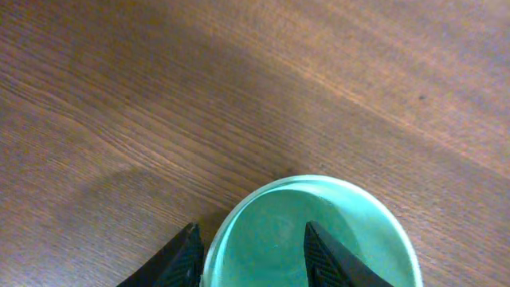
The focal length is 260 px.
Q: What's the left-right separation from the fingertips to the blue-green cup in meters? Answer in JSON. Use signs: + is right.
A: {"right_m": 0.001}
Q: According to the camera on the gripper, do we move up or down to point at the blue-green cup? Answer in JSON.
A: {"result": "down"}
